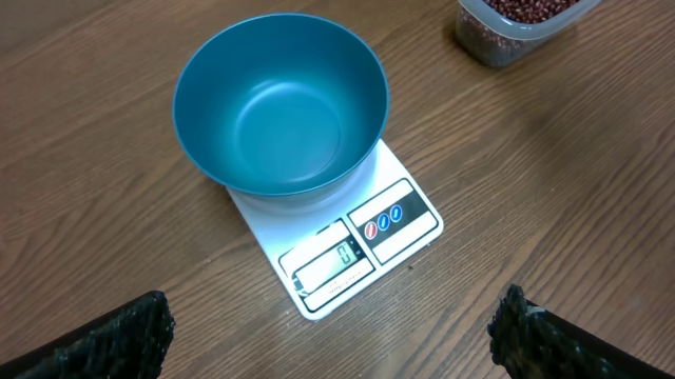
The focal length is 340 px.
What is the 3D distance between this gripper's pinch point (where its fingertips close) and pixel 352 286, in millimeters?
207

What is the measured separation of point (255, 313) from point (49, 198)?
0.244m

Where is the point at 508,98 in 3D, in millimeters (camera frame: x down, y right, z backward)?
(-105, 193, -386)

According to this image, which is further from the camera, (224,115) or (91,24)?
(91,24)

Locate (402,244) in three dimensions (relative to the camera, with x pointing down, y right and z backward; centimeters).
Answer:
(4.9, 5.7, -30.9)

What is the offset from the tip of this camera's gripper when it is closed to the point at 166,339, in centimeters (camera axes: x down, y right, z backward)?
(0.8, -4.7, 0.1)

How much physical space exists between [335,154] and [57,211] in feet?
0.928

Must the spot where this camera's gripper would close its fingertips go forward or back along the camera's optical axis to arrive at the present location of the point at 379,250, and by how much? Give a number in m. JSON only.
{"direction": "forward", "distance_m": 0.211}

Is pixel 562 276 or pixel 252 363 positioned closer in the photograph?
pixel 252 363

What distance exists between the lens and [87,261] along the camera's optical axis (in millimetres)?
318

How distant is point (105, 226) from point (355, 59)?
0.938 feet

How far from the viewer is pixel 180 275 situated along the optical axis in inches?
12.34

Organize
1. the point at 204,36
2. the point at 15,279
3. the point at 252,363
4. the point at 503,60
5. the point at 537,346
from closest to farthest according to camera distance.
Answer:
the point at 537,346
the point at 252,363
the point at 15,279
the point at 503,60
the point at 204,36

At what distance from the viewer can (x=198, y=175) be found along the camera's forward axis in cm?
35.1

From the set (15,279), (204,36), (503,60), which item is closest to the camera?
(15,279)

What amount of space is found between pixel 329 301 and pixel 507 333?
21.2cm

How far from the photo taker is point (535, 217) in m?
0.334

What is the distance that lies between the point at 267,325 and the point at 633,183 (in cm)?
38.8

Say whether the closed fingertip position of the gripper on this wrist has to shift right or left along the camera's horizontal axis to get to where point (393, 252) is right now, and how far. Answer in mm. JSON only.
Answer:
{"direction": "right", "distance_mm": 50}

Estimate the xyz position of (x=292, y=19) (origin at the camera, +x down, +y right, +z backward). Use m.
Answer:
(-0.148, -0.040, -0.294)

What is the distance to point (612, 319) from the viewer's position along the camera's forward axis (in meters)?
0.300

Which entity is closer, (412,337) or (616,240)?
(412,337)

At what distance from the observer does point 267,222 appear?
308mm

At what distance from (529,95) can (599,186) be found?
0.403 ft

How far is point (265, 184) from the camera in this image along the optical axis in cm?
30.6

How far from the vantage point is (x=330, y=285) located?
0.295 meters

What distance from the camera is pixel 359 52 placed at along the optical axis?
28.9 cm
